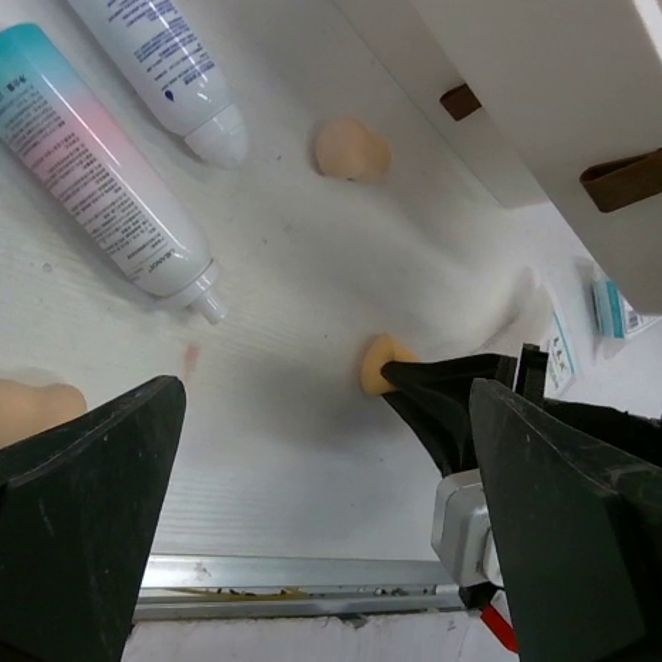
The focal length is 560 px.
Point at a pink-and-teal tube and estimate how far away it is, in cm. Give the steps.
Position in the image: (77, 172)
Endpoints: (66, 210), (135, 148)
Apparent size = √((135 - 66)² + (210 - 148)²) = 93 px
Actual size ≈ 4.3 cm
Depth = focal length × actual size / apparent size = 560 × 4.3 / 93 = 25.9 cm
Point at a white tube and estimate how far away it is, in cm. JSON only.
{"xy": [168, 57], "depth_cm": 27.0}
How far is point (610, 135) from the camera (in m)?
0.234
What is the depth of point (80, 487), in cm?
9.4
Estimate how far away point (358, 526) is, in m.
0.387
